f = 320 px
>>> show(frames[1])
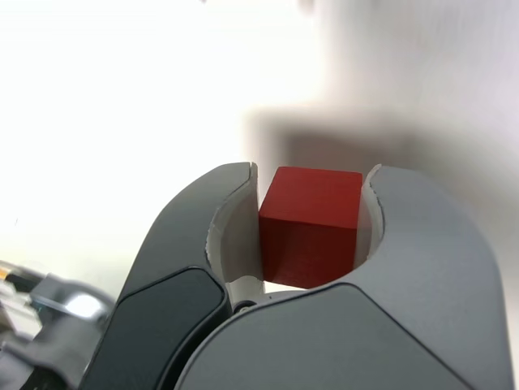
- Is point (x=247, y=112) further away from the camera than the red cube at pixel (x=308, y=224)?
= yes
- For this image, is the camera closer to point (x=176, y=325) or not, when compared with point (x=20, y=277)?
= yes
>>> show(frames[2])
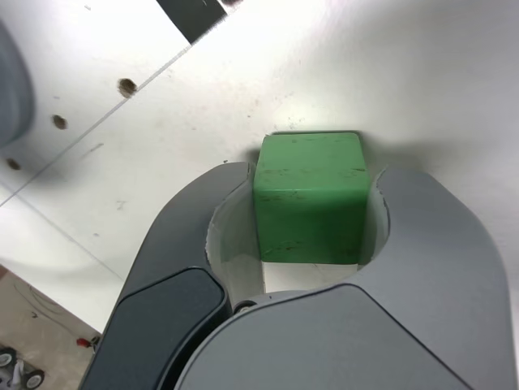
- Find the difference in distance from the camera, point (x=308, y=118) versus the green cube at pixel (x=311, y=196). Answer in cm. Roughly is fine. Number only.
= 3
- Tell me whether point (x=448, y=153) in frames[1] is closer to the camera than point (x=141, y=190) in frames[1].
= yes
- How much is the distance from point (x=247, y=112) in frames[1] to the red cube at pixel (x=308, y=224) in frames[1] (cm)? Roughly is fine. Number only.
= 10
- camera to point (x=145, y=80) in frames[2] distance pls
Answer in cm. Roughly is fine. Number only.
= 14
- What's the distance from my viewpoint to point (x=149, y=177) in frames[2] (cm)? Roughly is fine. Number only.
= 18
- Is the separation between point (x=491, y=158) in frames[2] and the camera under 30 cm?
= yes
